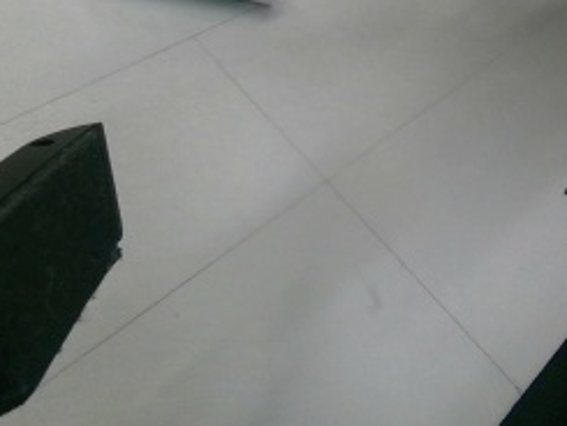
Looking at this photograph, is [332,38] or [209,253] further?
[332,38]

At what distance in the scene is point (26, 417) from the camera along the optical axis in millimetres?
156

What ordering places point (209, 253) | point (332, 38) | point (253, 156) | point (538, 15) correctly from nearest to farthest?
point (209, 253), point (253, 156), point (332, 38), point (538, 15)

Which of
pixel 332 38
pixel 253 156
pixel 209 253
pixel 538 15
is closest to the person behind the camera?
pixel 209 253

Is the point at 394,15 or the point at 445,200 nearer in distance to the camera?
the point at 445,200

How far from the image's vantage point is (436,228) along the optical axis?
20.4 centimetres

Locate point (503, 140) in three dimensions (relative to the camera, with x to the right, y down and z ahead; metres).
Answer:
(0.104, -0.034, 0.229)

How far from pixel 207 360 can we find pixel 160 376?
0.015m

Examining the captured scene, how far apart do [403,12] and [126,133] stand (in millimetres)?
154

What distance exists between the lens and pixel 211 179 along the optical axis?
19.9cm

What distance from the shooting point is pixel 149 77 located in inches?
8.49

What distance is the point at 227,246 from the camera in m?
0.188

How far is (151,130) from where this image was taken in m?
0.205

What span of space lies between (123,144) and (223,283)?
0.069 m

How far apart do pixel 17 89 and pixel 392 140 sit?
0.511 ft

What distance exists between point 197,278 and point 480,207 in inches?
4.76

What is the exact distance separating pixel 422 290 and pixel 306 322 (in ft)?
0.155

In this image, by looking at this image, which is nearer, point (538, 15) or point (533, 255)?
point (533, 255)

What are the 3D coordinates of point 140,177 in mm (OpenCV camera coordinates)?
(-54, -14, 195)

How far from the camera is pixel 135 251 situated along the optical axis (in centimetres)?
18.2

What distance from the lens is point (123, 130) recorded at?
0.203 m

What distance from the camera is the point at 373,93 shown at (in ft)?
0.752

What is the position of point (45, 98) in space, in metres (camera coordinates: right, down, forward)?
(-0.095, -0.046, 0.204)
